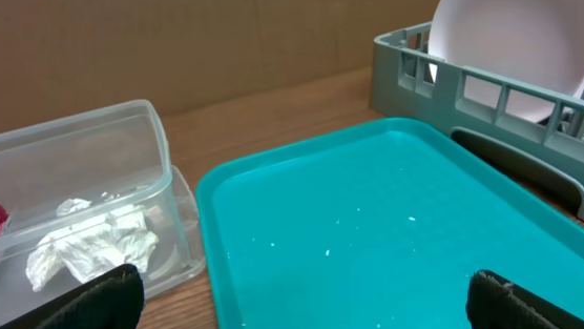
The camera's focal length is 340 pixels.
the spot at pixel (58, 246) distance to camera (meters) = 0.246
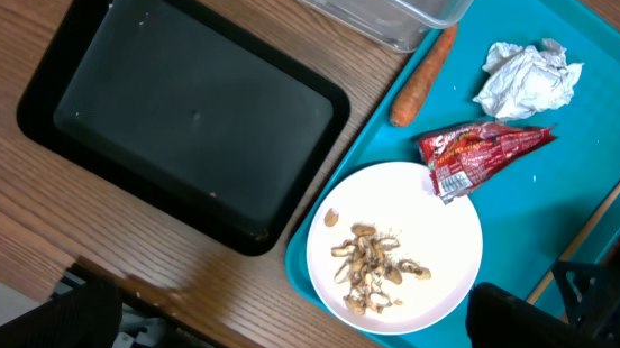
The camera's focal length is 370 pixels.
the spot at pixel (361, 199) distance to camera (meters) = 0.388
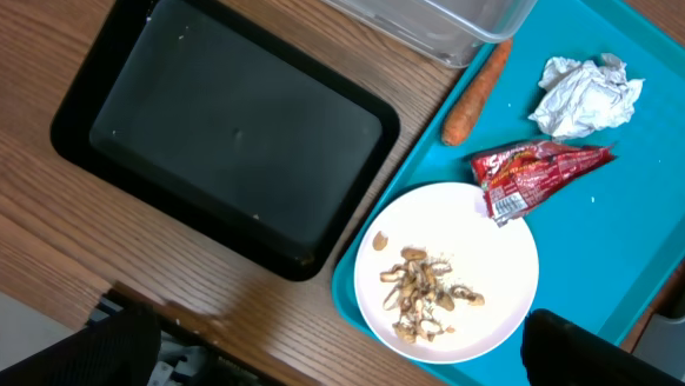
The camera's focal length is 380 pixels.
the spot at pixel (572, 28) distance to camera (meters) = 0.378
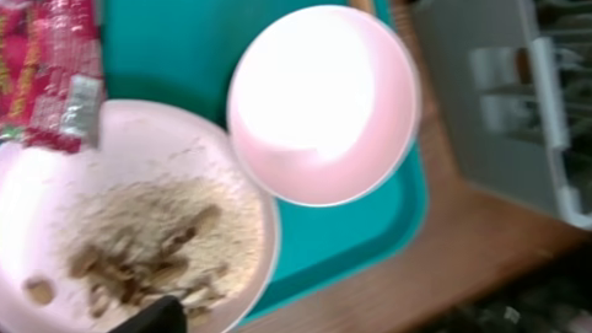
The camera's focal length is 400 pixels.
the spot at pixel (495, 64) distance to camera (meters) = 0.237
